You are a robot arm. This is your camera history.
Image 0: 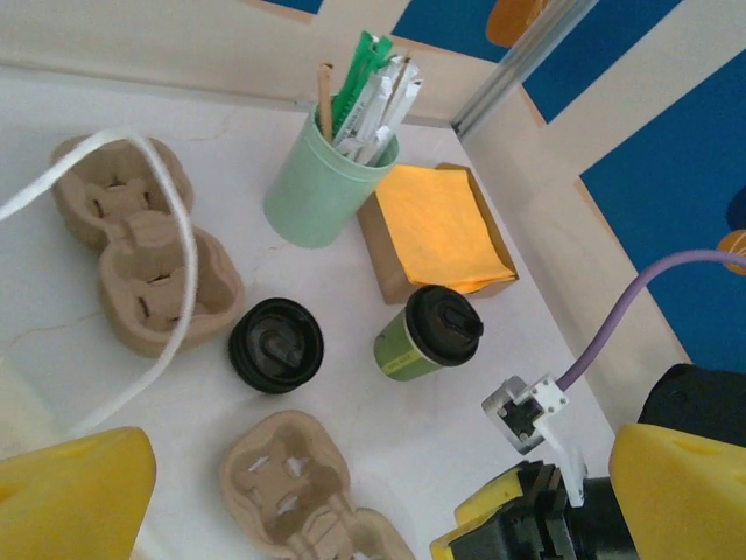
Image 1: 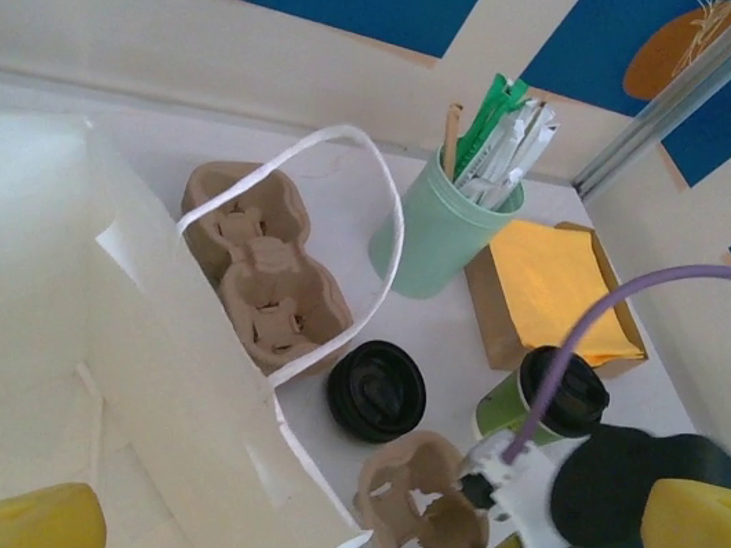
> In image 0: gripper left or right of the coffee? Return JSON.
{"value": "left"}
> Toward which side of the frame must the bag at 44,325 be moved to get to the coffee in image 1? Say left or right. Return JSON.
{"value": "right"}
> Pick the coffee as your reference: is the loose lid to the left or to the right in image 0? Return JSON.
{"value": "left"}
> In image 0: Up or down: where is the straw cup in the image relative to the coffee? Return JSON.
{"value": "up"}
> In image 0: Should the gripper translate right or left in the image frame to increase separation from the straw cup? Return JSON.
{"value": "right"}
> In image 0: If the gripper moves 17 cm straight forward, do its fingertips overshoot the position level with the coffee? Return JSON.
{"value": false}
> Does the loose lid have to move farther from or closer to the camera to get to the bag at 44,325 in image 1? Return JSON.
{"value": "closer"}
